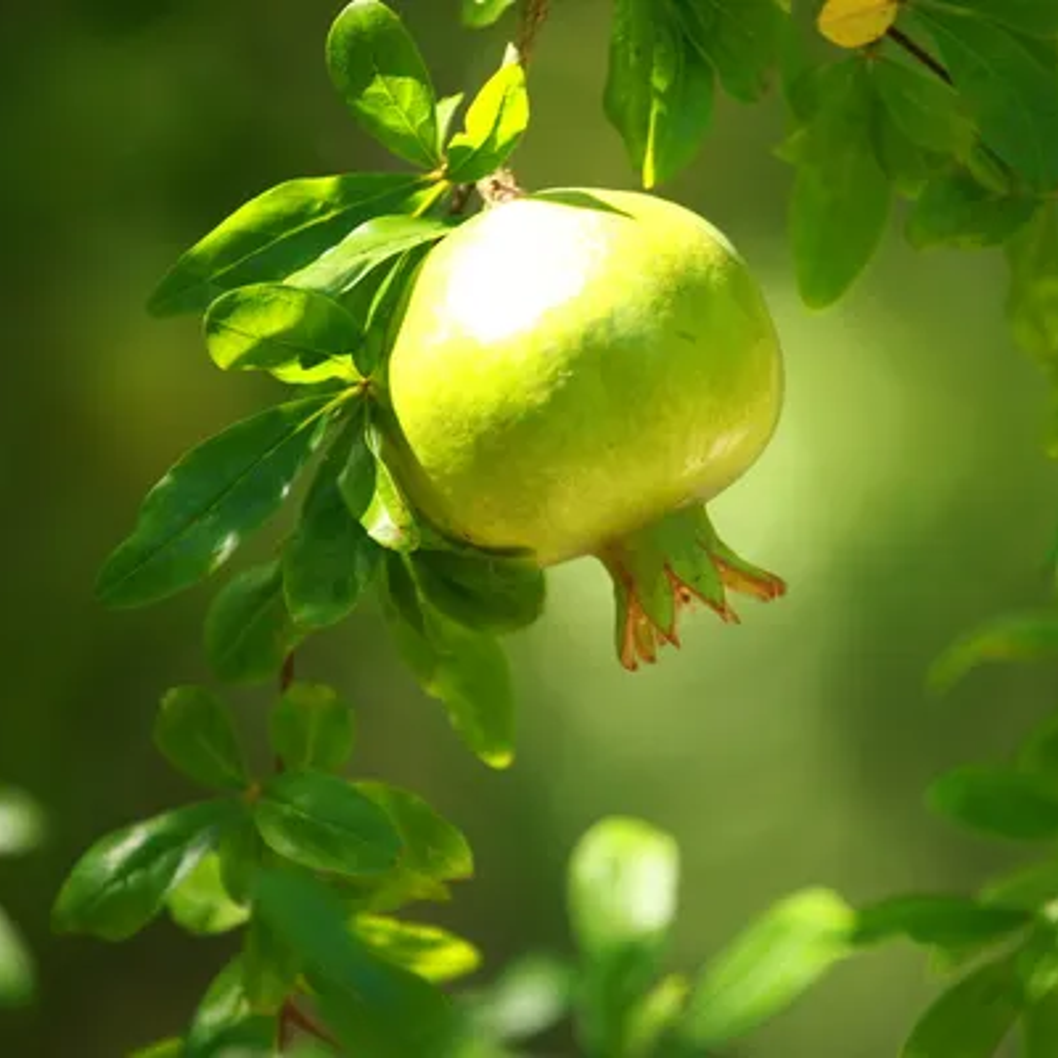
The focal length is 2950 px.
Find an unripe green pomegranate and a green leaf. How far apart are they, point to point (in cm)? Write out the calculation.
Unripe green pomegranate: at (591, 398), depth ≈ 48.6 cm
Green leaf: at (284, 234), depth ≈ 51.2 cm
Offset in the image plane ≈ 6.2 cm
Depth offset = 51.2 - 48.6 = 2.6 cm
Total distance = sqrt(offset in the image plane^2 + depth offset^2) = sqrt(6.2^2 + 2.6^2) = 6.7 cm
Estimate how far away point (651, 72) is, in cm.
53.9
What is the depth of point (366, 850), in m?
0.52
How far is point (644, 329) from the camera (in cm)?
49.0
